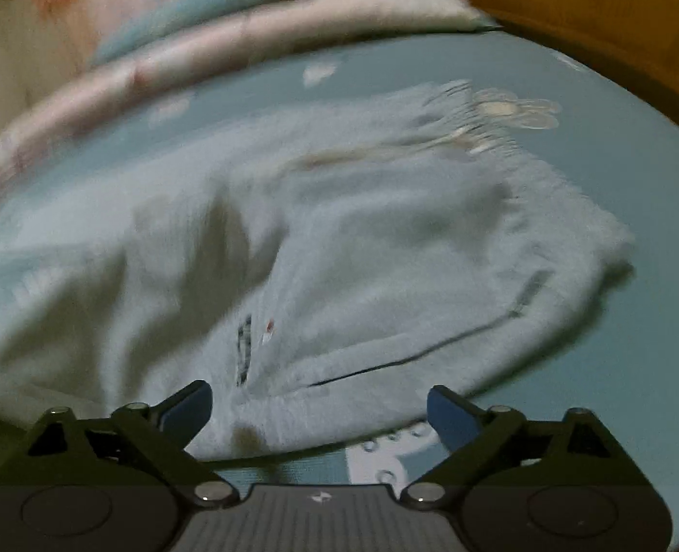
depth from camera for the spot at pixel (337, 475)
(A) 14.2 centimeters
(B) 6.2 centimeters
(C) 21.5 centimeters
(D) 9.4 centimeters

A

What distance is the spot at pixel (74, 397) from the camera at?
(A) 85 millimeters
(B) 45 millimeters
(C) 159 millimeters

C

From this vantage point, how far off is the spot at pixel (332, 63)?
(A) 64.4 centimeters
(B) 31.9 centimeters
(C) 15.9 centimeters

A

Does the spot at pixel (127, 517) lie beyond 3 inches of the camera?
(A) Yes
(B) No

B

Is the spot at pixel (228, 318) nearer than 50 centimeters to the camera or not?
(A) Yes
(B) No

A

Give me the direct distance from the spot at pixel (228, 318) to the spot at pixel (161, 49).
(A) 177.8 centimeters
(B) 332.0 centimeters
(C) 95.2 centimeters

C

